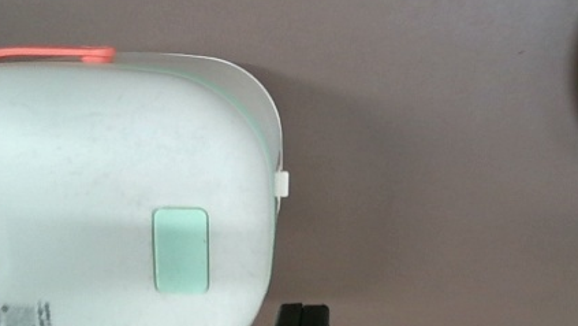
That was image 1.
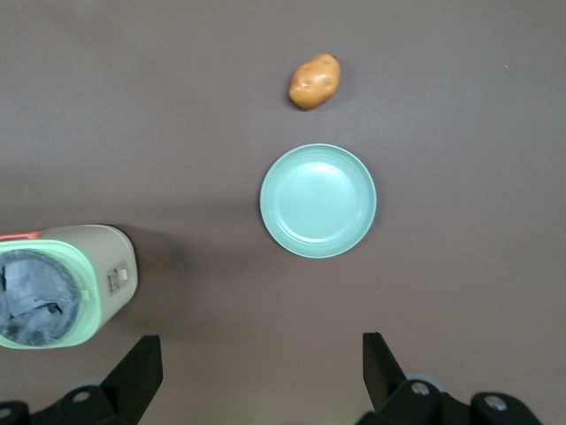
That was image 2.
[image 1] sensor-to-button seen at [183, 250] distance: 243mm
